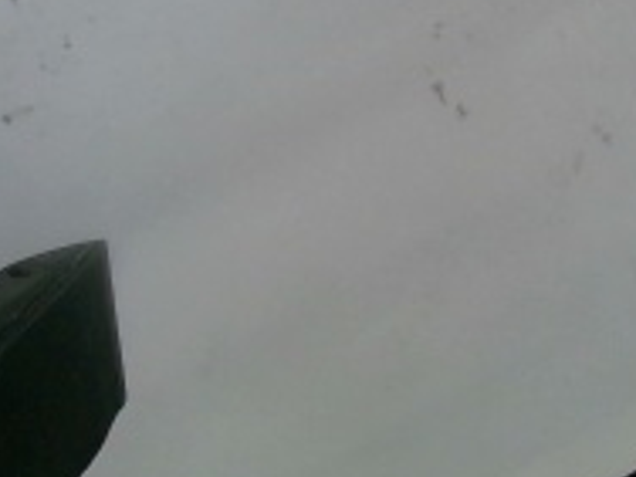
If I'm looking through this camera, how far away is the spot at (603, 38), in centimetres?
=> 24.6 centimeters.
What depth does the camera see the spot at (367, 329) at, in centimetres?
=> 26.3 centimeters.
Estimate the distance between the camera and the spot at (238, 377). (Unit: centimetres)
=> 26.5 centimeters.
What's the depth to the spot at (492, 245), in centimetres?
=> 25.8 centimeters.
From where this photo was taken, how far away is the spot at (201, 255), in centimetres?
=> 25.8 centimeters.
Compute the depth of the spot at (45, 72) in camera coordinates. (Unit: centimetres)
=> 24.7 centimeters.
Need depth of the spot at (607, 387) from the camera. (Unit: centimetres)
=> 26.7 centimeters.
